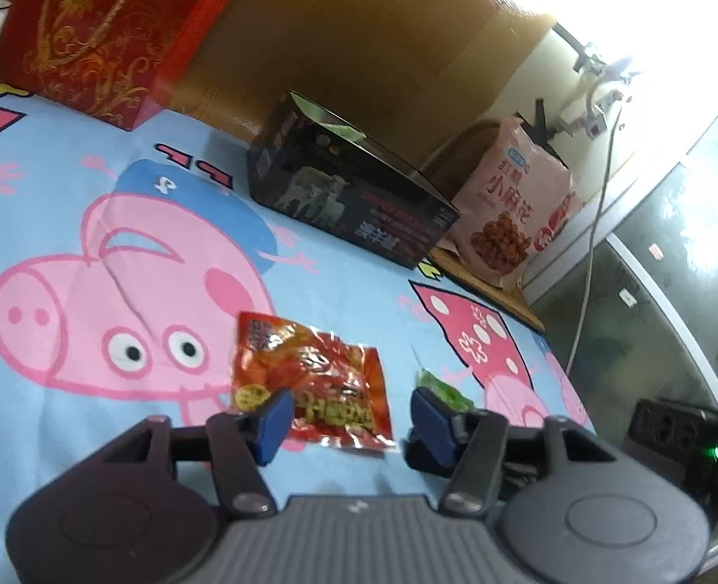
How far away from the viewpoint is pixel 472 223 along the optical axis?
0.511 metres

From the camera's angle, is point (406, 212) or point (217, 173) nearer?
point (217, 173)

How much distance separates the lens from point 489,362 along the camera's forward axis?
1.181ft

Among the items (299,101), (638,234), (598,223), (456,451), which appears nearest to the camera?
(456,451)

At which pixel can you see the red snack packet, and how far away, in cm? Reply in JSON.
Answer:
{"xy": [315, 381], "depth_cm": 17.7}

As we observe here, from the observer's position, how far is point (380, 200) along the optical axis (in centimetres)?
32.4

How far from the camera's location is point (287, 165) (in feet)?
0.900

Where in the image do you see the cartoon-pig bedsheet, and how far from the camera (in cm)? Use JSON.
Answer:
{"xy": [108, 230], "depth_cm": 16.2}

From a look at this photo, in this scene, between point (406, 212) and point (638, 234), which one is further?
point (638, 234)

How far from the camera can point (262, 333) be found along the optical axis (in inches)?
7.13

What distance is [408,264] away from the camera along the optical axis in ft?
1.292

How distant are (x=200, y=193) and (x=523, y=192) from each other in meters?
0.449

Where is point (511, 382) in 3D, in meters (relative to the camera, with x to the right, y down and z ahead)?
(0.170, 0.098, 0.363)

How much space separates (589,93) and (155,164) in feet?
1.825

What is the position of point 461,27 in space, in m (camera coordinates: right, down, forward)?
(0.127, -0.335, 0.347)

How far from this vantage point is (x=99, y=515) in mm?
44

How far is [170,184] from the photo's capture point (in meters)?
0.225

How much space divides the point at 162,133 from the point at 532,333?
613 millimetres

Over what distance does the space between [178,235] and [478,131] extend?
18.32 inches
